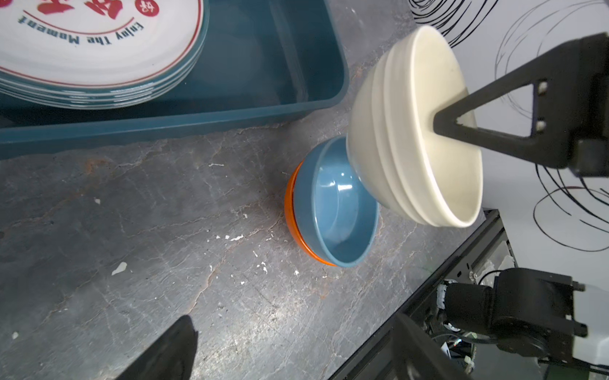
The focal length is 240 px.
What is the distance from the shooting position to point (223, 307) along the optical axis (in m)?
0.229

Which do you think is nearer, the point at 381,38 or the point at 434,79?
the point at 434,79

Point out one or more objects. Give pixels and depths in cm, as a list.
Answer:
- orange bowl (290, 202): 23.0 cm

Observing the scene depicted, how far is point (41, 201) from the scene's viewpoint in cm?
17.4

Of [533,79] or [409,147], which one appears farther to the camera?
[533,79]

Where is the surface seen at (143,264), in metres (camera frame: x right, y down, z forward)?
(-0.136, 0.059, 0.201)

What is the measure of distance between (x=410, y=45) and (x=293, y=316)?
9.86 inches

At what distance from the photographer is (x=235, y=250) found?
24.5 centimetres

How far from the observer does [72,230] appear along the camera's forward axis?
0.593ft

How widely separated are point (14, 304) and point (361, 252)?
0.882 feet

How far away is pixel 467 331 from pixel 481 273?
0.519 ft

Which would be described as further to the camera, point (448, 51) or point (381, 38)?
point (381, 38)

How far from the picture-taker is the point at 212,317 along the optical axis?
0.222 metres

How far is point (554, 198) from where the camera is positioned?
0.510 meters

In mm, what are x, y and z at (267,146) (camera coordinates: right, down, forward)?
(-44, -48, 288)

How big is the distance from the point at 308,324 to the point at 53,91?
0.946 ft

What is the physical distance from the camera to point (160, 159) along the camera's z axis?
22.3cm

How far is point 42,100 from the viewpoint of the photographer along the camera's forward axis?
0.159 m
